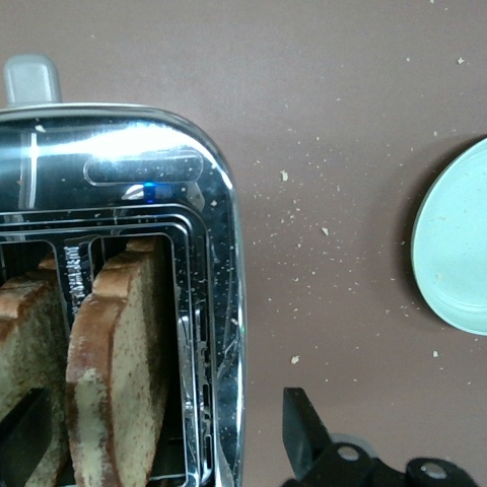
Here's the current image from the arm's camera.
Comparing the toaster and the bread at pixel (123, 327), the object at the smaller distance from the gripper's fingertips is the bread.
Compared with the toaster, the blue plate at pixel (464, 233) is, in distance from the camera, farther.
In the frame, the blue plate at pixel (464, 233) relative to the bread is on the right.
